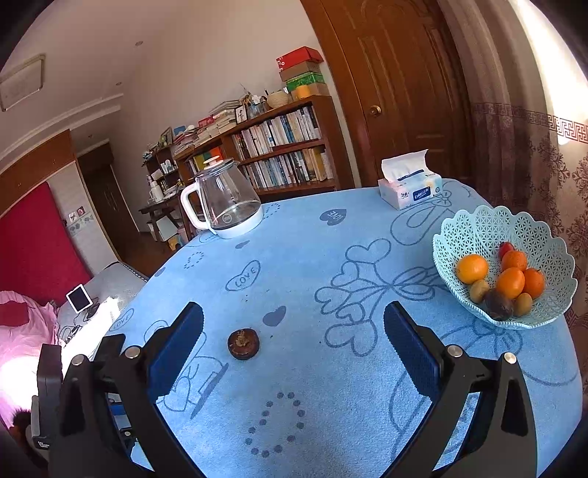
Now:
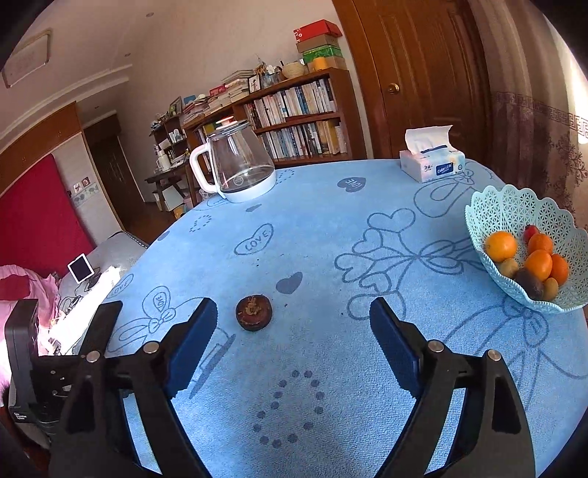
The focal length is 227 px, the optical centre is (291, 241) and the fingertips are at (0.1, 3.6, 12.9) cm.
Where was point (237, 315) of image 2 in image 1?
[229, 347]
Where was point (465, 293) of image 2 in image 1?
[435, 317]
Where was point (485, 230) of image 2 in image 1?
[457, 254]
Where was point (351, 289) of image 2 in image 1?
[329, 320]
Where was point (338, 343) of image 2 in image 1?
[316, 369]
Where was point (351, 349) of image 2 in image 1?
[327, 373]
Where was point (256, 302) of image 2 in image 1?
[245, 335]
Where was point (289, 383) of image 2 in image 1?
[274, 403]
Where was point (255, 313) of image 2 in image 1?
[244, 345]
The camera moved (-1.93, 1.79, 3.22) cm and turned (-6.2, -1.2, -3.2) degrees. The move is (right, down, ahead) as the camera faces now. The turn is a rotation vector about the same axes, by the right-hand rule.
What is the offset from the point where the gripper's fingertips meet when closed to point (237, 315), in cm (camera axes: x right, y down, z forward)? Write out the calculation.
Same point in image 1: (229, 347)
Lens distortion: too large to triangulate
Depth by eye ≈ 22.8 cm
Right of the camera ≈ -5.8 cm
Down from the camera ≈ 8.0 cm
Offset = (right, down, depth) - fingertips = (-5.8, 8.0, 22.8) - (0.1, 3.6, 12.9) = (-5.9, 4.4, 9.9) cm
Between the fingers? no
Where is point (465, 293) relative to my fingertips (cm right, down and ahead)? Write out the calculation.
Same point in image 1: (435, 317)
Lens distortion: too large to triangulate
Depth by eye ≈ 18.1 cm
Right of the camera ≈ 18.2 cm
Down from the camera ≈ 5.5 cm
Offset = (right, down, depth) - fingertips = (18.2, 5.5, 18.1) - (0.1, 3.6, 12.9) = (18.1, 1.9, 5.2) cm
Between the fingers? no
